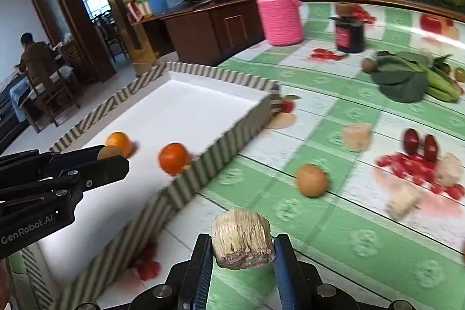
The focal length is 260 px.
Q: If a cloth were dragged sideways across the view toward the left, which would be the final one it met, the beige rough fruit at (241, 241) or the beige cut chunk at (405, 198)?
A: The beige rough fruit.
Q: Were this image turned on its side counterclockwise, would the beige rough fruit at (241, 241) be shown above or below the brown round fruit at (430, 148)?
A: Below.
Q: With pixel rows counted downward from the top edge, which has the larger row number, the beige rough fruit at (241, 241) or the brown round fruit at (430, 148)?
A: The beige rough fruit.
Q: To centre the beige cut chunk in a zoomed-in view, which direction should the view window pan, left or right?
A: Right.
Q: Assuming x increases rightward, does the brown round fruit at (430, 148) have a larger x-coordinate than the image's centre pixel?
A: Yes.
Q: A curtain is raised over the photo from its bottom edge. Which of the brown round fruit at (430, 148) or the beige cut chunk gets covered first?
A: The beige cut chunk.
